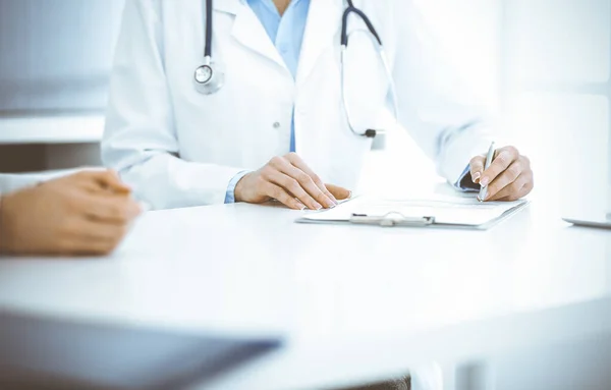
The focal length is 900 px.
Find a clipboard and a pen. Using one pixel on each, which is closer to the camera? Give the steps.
Clipboard: at (418, 213), depth: about 105.4 cm
Pen: at (485, 168), depth: about 117.4 cm
Compare the depths: 105.4 < 117.4
Closer to the camera: clipboard
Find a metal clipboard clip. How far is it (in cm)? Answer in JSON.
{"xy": [392, 220], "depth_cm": 99.3}
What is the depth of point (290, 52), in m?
1.536
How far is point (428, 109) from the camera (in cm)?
153.5
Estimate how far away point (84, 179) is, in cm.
83.0
